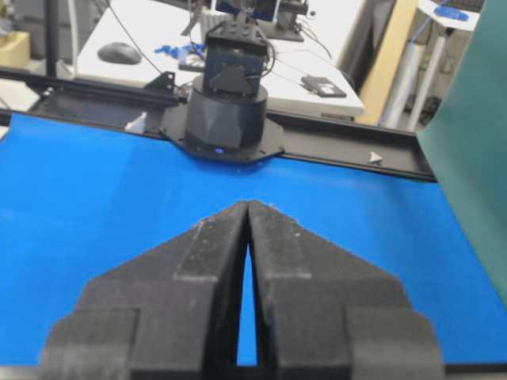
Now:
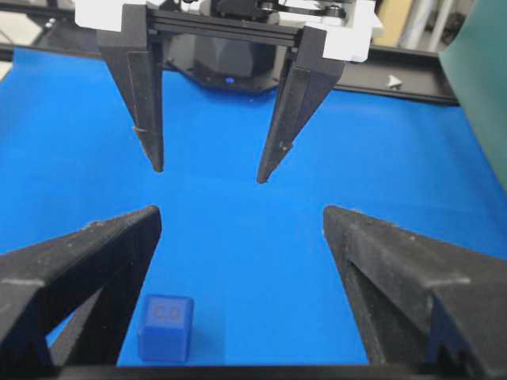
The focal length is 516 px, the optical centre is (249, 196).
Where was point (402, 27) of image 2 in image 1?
[382, 108]
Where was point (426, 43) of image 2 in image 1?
[405, 123]
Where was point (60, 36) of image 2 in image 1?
[57, 104]
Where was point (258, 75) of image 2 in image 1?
[246, 147]
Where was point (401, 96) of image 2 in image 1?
[382, 171]
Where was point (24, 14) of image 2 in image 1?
[24, 82]
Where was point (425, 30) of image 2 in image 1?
[404, 111]
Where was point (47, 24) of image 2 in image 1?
[45, 93]
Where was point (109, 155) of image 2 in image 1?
[99, 218]
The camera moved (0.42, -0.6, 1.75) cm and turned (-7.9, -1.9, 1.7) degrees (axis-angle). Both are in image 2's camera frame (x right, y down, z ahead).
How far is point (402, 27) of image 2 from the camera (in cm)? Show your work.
Match in image 1: (382, 108)
Lens distortion: small
With the camera's turn undone = (382, 108) rotated by (7.9, 1.9, -1.7) degrees = (402, 27)
Parallax in x = 402 - 402 = 0 px, too small to triangulate
Estimated depth ≈ 234.2 cm
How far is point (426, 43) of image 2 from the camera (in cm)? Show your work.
Match in image 1: (405, 123)
Lens distortion: small
With the camera's turn undone = (405, 123) rotated by (7.9, 1.9, -1.7) degrees = (426, 42)
Parallax in y = 42 - 43 = -1 px, too small to triangulate
Estimated depth ≈ 243.8 cm
